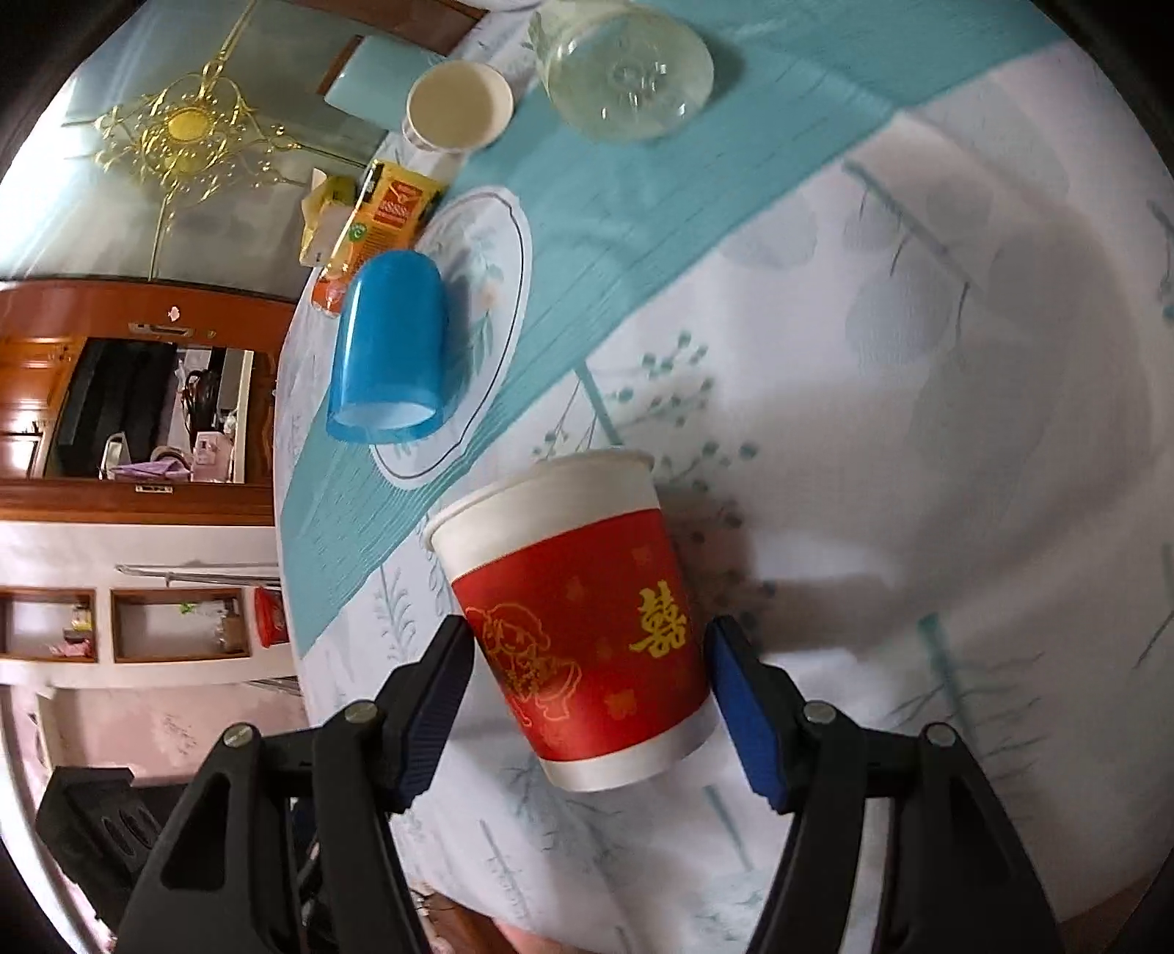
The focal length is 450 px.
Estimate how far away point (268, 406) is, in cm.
135.8
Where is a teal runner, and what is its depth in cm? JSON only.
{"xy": [593, 263], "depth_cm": 16.6}
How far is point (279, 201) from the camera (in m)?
0.47
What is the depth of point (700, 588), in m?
0.13
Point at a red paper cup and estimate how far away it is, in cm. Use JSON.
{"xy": [560, 564], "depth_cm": 9.7}
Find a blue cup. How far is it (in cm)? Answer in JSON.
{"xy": [389, 352], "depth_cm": 19.6}
